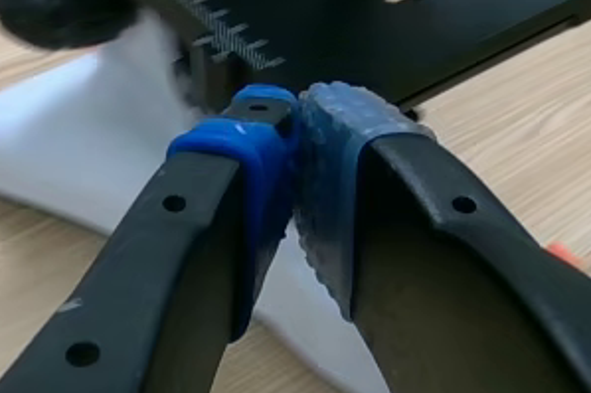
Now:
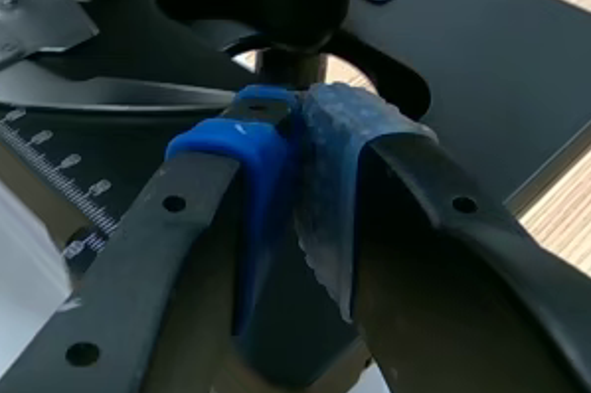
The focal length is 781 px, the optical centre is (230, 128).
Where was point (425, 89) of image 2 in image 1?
out of view
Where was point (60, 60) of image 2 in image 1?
out of view
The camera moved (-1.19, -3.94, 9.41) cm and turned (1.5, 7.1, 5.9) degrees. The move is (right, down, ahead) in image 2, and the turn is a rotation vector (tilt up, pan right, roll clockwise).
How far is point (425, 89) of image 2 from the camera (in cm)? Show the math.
Same point in image 1: out of view, so can't triangulate
Estimated depth ≈ 17.6 cm
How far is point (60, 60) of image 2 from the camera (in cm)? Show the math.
Same point in image 1: out of view, so can't triangulate
Estimated depth ≈ 17.8 cm
